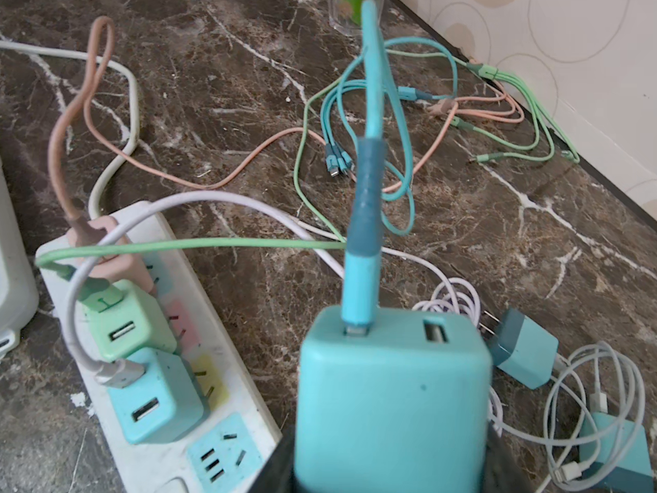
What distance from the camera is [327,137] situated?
14.19 inches

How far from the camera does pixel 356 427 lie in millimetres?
70

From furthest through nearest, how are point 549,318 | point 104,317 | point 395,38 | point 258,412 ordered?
point 395,38, point 549,318, point 258,412, point 104,317

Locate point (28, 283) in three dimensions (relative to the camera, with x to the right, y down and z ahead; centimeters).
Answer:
(-20.9, 2.4, 28.8)

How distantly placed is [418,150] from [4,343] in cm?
36.0

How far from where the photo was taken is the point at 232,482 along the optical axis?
21.6 cm

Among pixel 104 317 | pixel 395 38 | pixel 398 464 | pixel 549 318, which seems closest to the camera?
pixel 398 464

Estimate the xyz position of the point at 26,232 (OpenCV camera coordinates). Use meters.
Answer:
(-0.233, -0.011, 0.318)

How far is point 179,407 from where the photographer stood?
0.637 feet

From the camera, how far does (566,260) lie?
1.004 feet

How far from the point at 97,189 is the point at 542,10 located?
18.80 inches

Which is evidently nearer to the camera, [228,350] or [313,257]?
[228,350]

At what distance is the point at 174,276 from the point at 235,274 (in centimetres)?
4.6

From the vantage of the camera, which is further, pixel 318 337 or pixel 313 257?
pixel 313 257

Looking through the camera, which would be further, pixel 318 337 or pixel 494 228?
pixel 494 228

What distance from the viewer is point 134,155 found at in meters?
0.352

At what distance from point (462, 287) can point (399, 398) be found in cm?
24.7

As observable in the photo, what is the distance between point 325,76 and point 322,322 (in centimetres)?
38.0

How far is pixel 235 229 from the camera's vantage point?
0.319 meters

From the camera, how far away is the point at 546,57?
1.234 feet

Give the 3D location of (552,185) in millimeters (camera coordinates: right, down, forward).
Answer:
(246, -62, 345)

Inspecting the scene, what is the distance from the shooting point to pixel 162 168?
0.345m

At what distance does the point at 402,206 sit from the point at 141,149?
9.75 inches
